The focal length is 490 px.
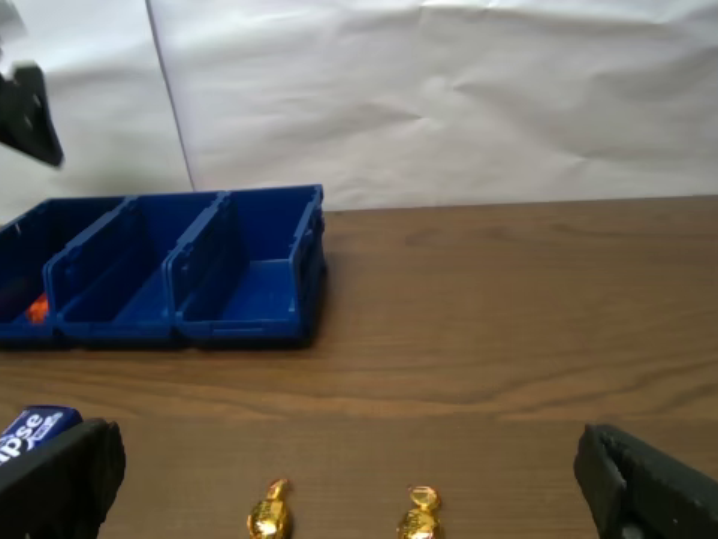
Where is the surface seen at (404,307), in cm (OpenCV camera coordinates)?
(4.0, 3.3, 42.8)

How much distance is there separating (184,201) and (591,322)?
390mm

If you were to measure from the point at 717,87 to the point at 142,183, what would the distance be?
66.1 centimetres

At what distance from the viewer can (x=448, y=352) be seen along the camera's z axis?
1.220 feet

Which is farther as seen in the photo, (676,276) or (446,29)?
(446,29)

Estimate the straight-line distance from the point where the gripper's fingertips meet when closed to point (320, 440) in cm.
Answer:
22.5

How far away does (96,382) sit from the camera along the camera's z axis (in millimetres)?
375

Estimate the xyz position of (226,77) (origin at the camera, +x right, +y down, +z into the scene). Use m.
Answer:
(-0.148, -0.215, 0.548)

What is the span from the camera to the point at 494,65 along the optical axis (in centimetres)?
51.7

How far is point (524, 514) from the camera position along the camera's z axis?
0.839 ft

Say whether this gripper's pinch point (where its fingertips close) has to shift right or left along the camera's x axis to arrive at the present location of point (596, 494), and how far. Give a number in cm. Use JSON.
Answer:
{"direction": "right", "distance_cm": 4.7}

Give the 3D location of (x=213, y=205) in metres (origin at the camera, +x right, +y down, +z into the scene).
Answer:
(-0.134, -0.058, 0.449)

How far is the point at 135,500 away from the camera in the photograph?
28.1 cm

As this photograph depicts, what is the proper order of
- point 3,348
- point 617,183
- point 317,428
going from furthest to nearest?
point 617,183 → point 3,348 → point 317,428

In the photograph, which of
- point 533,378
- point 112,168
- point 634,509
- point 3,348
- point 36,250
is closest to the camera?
point 634,509

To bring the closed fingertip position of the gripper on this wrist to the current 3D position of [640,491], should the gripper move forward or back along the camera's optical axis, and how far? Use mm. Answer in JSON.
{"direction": "back", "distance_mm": 19}

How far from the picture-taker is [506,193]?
0.586 metres

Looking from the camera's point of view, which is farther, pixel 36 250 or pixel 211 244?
pixel 36 250

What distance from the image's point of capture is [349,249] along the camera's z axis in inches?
20.92

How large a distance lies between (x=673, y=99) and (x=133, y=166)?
2.046ft

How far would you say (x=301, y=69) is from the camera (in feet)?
1.761

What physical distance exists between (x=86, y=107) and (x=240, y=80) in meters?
0.195

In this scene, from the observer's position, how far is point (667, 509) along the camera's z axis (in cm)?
7.4

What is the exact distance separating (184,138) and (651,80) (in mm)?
521

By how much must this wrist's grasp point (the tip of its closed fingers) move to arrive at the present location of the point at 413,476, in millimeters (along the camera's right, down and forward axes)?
(32, 88, 182)

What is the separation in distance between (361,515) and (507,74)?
1.491 feet

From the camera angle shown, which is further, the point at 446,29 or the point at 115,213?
the point at 446,29
